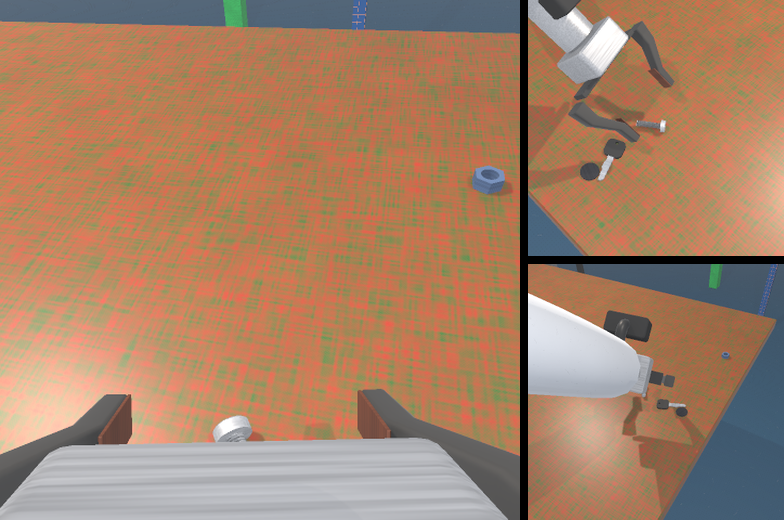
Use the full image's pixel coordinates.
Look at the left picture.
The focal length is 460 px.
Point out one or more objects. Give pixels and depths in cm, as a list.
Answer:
- nut [487, 180]: 28.0 cm

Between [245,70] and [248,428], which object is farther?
[245,70]

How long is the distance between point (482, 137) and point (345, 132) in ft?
0.31

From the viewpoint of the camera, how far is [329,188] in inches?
11.71

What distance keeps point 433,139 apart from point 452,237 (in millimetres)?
98

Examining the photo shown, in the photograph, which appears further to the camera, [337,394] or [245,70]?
[245,70]

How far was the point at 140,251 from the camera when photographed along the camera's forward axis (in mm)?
270

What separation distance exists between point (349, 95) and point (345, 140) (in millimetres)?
66

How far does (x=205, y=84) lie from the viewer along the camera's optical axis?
406mm

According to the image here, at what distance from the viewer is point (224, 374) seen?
212mm

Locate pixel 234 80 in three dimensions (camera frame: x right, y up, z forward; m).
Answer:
(-0.022, 0.159, 0.408)

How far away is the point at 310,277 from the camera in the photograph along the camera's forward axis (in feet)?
0.81

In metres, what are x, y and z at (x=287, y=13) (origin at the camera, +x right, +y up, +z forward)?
(0.150, 1.334, 2.498)

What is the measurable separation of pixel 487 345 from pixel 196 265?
6.01 inches

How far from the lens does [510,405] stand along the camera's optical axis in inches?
7.62

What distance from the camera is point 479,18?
7.469 ft

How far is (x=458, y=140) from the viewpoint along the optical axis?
32.4cm

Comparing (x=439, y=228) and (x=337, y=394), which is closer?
(x=337, y=394)
